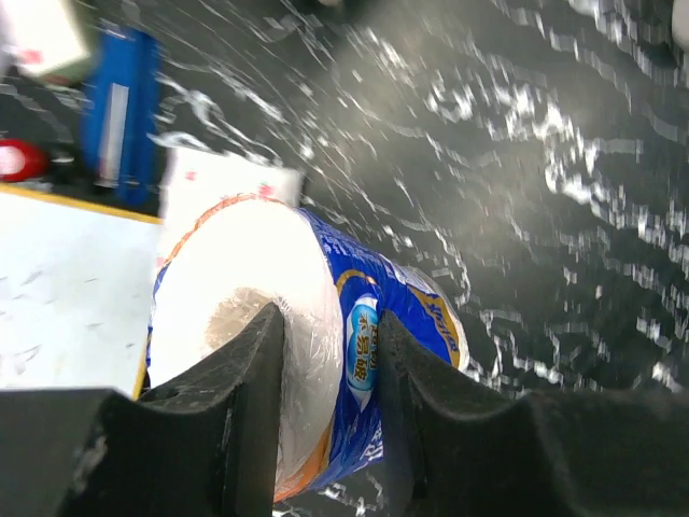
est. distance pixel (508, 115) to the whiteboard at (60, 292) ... 43.2cm
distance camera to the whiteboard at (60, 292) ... 36.2cm
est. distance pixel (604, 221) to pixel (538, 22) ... 19.5cm
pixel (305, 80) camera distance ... 39.1cm
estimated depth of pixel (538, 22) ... 37.3cm
